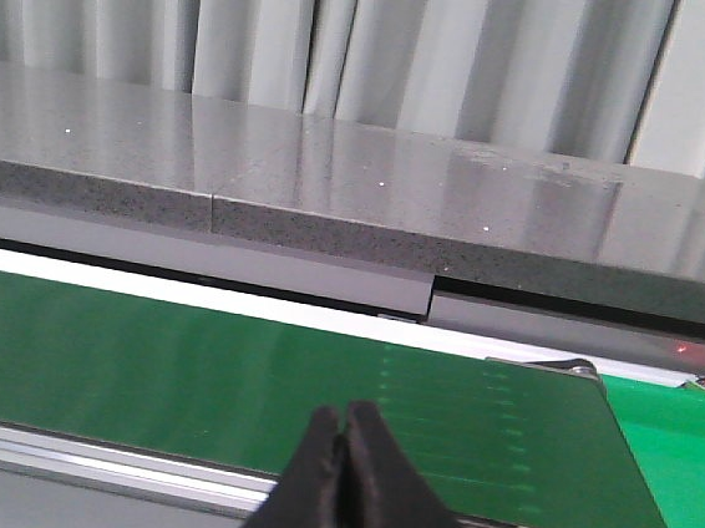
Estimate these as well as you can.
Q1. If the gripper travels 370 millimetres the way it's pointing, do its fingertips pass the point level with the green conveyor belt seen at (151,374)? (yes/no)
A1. yes

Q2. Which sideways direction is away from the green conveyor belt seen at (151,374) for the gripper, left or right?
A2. right

